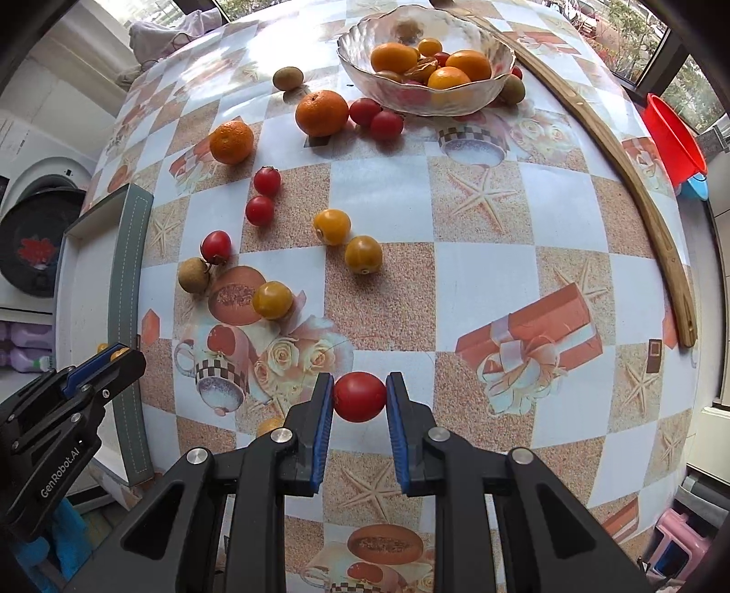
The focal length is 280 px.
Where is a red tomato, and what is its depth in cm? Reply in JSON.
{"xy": [359, 395], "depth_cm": 10.5}
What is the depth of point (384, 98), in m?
0.147
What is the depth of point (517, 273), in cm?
15.0
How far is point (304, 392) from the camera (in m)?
0.169
